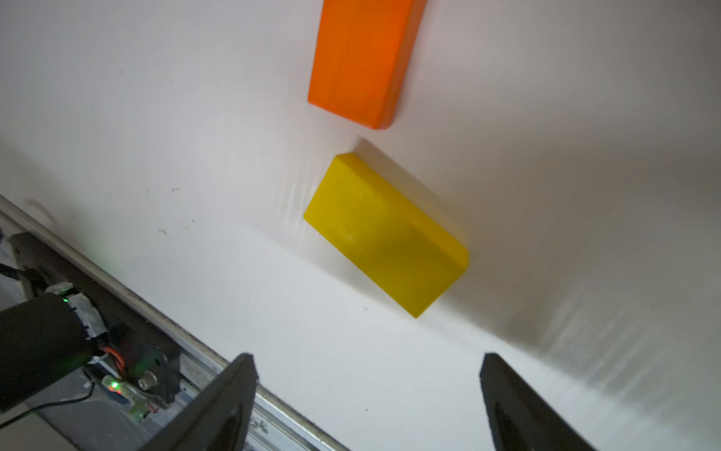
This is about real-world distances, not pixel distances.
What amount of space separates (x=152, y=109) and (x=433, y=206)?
0.480 ft

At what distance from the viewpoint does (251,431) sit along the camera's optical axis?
19.3 centimetres

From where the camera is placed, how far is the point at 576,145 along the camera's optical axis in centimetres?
8.1

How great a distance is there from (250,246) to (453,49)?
120mm

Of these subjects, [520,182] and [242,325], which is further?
[242,325]

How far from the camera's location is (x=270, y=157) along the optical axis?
116 millimetres

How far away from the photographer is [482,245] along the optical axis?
3.90 inches

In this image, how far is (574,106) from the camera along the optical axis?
0.078m

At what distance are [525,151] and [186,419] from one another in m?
0.122

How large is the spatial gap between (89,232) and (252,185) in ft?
0.546

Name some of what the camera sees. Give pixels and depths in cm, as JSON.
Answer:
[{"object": "orange block", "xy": [360, 57], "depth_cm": 8.4}, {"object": "tabletop", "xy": [190, 155], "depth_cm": 13.4}]

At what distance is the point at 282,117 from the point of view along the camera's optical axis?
0.108m

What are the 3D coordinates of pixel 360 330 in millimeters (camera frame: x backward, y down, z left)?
(-129, 48, 0)

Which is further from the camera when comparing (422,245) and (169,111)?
(169,111)

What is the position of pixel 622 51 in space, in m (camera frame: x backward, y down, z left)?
(-0.072, -0.045, -0.072)

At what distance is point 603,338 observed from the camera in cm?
9.4

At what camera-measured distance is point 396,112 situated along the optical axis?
0.096m
